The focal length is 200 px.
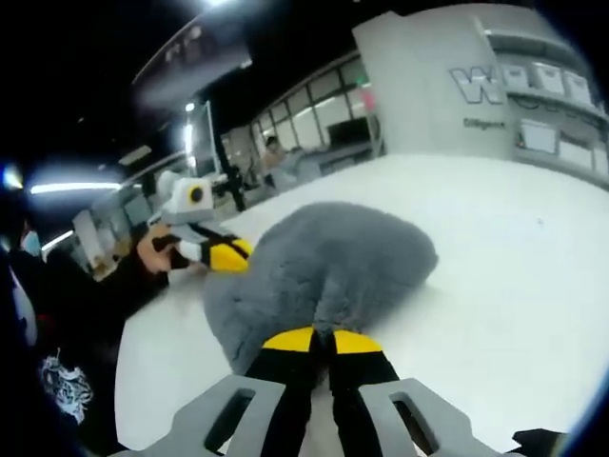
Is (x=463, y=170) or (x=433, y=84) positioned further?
(x=433, y=84)

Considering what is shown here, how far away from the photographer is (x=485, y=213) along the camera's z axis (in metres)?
0.257

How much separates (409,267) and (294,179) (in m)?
2.492

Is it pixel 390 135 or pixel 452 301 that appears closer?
pixel 452 301

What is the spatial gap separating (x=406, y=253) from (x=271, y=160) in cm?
318.9

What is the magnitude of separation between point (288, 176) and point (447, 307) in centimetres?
259.2

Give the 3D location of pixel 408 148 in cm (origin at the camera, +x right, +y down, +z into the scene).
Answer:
(132.0, -128.1, 249.4)

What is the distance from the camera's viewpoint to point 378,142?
265.9 cm

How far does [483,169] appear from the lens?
46.4cm

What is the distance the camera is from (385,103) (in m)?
2.342

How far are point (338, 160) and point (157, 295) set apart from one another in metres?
2.342

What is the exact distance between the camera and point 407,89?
1.992m

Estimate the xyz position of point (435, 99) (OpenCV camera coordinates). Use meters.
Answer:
(1.519, -1.767, 1.806)

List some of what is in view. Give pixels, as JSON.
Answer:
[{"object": "towel", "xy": [333, 257]}, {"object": "lettered wall", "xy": [485, 86]}]

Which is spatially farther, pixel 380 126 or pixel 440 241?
pixel 380 126

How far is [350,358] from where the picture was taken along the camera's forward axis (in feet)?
0.255

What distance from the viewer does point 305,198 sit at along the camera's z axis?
0.596m

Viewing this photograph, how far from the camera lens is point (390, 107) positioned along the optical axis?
233.2 cm
